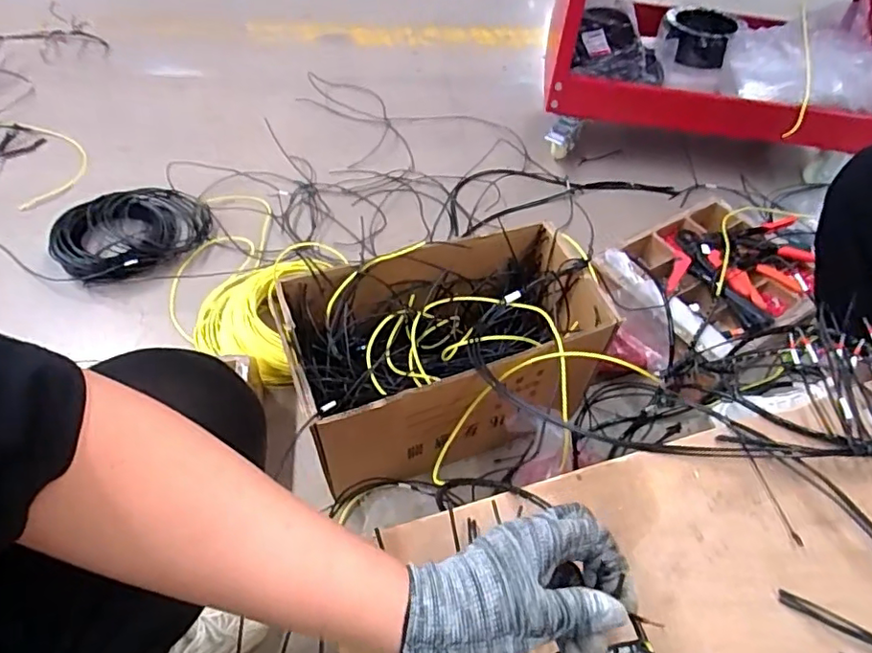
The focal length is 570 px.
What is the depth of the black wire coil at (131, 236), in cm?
105.1
